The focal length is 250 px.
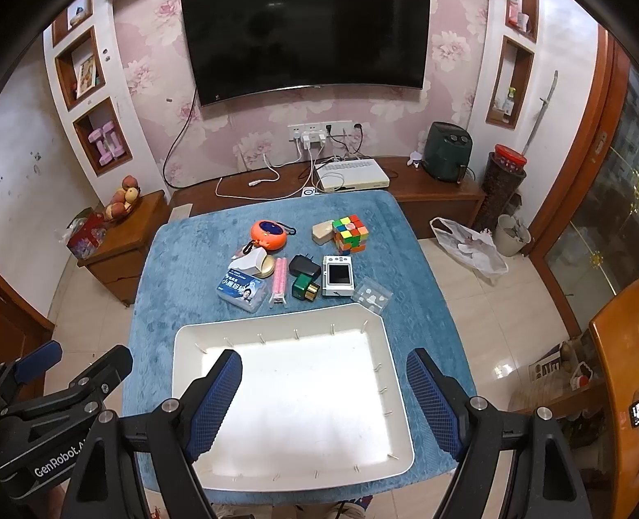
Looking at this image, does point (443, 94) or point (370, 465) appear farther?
point (443, 94)

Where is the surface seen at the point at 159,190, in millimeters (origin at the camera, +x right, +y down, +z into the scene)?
(-868, -395, 1142)

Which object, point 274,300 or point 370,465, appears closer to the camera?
point 370,465

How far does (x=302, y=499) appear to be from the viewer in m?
0.238

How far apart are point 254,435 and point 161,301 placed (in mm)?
342

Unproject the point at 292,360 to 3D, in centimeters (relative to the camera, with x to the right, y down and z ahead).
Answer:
(-4.5, 16.2, 38.3)

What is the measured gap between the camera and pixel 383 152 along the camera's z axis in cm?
134.8

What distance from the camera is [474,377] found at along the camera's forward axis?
3.015ft

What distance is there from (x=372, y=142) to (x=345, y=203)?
0.880 metres

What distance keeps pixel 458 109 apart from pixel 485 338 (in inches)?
51.05

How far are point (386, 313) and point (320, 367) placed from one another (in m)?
0.150

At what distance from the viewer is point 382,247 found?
20.76 inches

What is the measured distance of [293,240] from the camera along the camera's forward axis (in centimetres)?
55.1

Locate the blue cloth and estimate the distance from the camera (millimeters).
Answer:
(178, 257), 540 millimeters

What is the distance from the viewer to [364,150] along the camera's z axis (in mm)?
1331

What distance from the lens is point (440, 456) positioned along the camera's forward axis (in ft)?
0.859

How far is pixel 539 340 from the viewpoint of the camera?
97.0cm

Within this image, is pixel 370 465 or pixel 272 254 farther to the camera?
pixel 272 254
